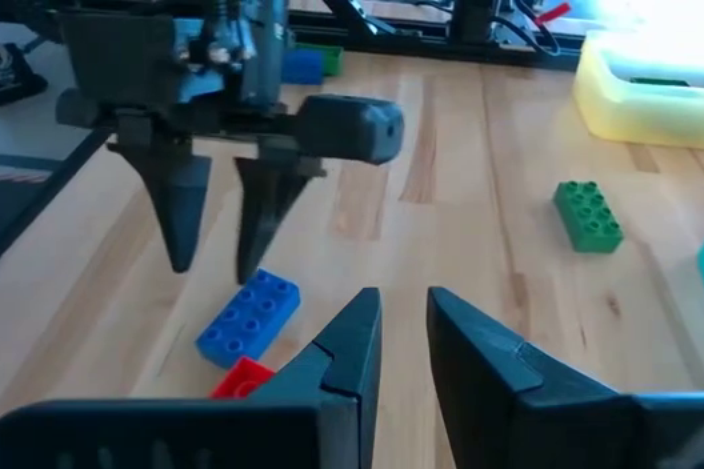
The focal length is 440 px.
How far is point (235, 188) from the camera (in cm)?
37.6
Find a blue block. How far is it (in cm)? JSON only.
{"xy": [243, 331], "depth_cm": 25.9}
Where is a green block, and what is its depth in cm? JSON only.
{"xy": [592, 227], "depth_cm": 33.2}
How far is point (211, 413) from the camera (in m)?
0.04
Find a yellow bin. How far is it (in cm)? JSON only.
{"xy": [663, 95], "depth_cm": 40.6}
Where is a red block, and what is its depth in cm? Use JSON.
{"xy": [248, 373], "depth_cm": 24.1}
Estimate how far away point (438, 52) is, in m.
0.56
